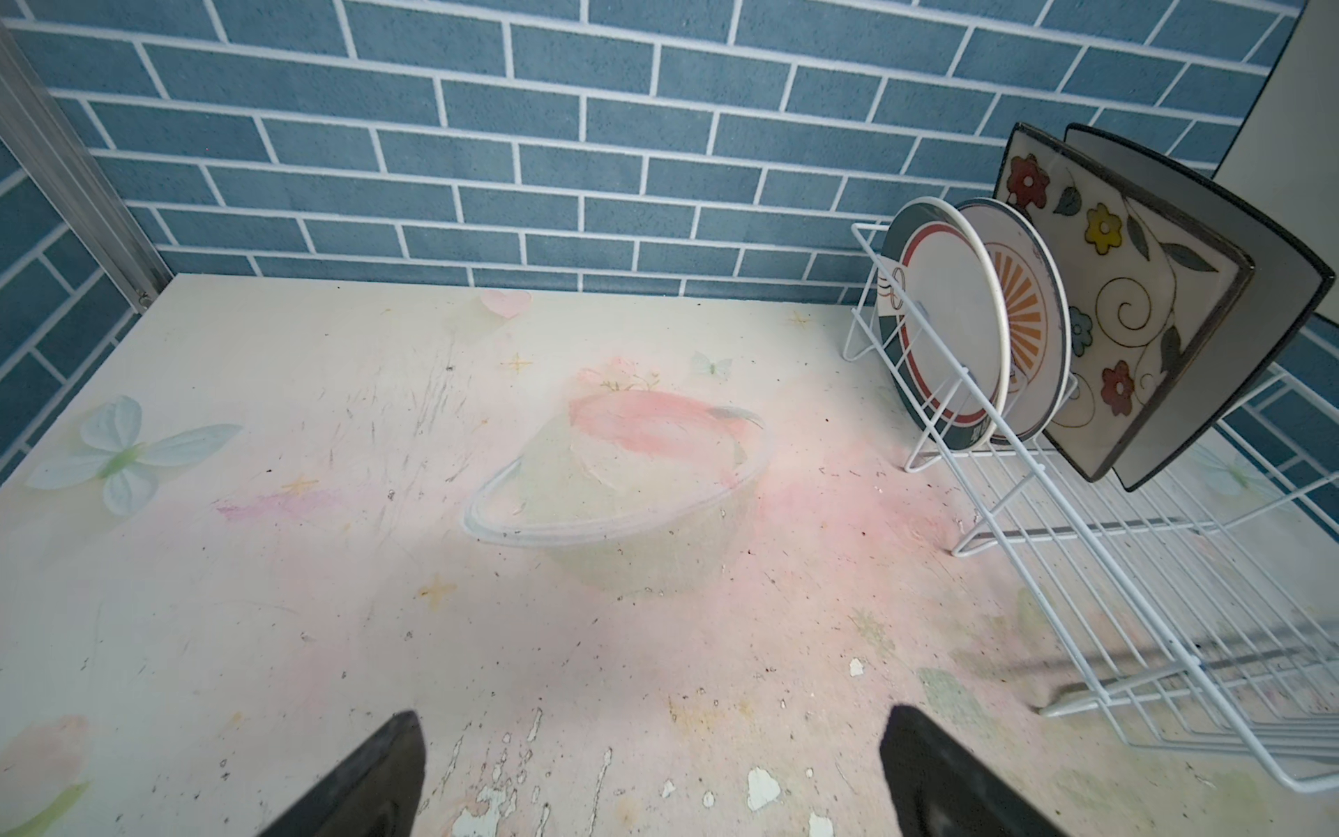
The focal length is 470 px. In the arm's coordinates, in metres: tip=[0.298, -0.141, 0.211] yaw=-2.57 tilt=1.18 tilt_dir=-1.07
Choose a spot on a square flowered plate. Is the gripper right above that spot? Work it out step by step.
Square flowered plate: pixel (1116, 305)
Spot straight below the gripper: (594, 814)
Gap right in the picture ≈ 0.337 m
Gap up in the picture ≈ 0.262 m
Picture right, in the arm's axes = (cos(yaw), sin(yaw)) = (cos(-2.57), sin(-2.57)) = (-0.841, -0.541)
Picture up, in the arm's axes = (-sin(yaw), cos(yaw)) = (0.541, -0.841)
Move = gap right × picture right + gap up × picture up = 0.337 × (-0.841, -0.541) + 0.262 × (0.541, -0.841) = (-0.142, -0.403) m
Target = tip + move = (0.298, -0.141) + (-0.142, -0.403) = (0.156, -0.544) m
Length of the move = √((-0.142)² + (-0.403)²) = 0.427 m
Lined up (within 0.02 m)? 0.427 ≥ 0.02, so no
